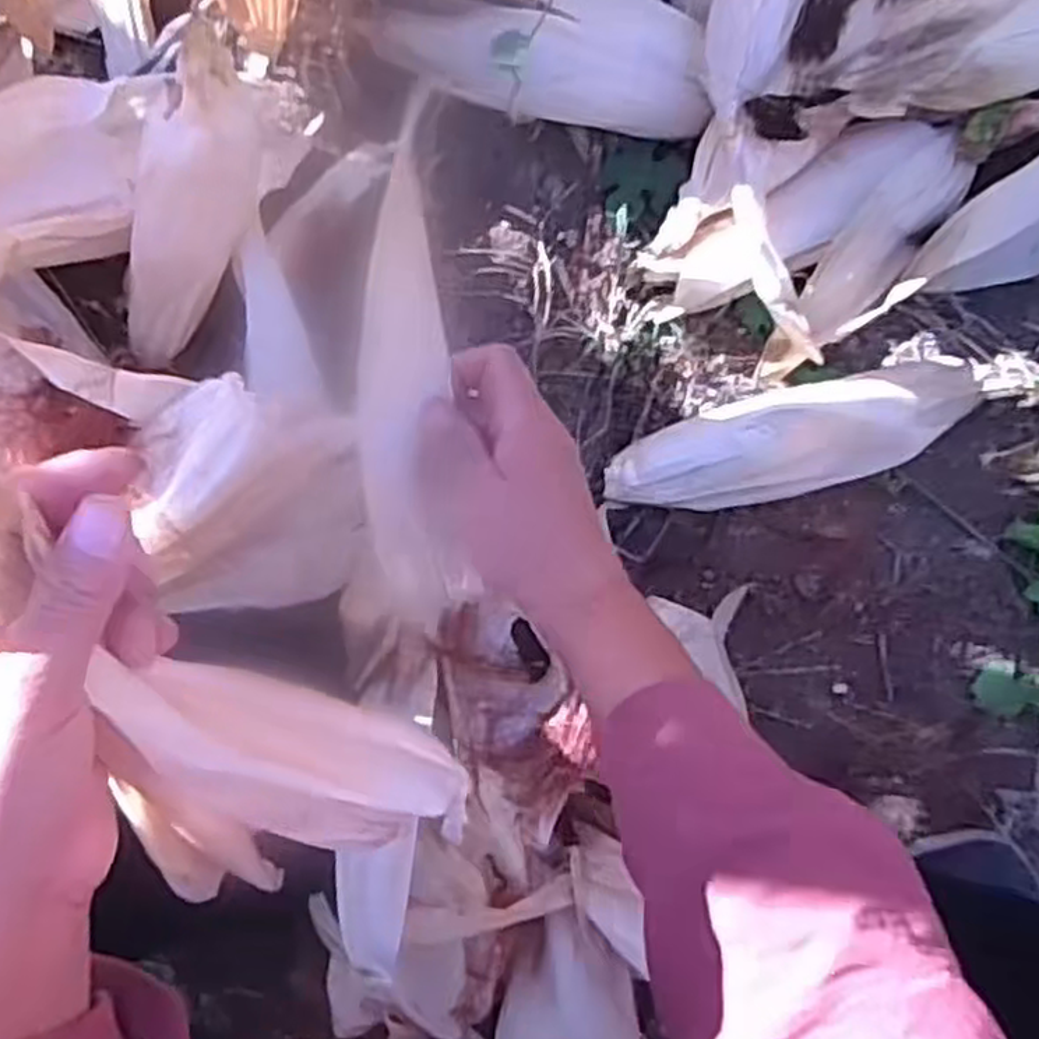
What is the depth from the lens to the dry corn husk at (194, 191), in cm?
53.0
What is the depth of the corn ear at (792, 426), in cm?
64.0
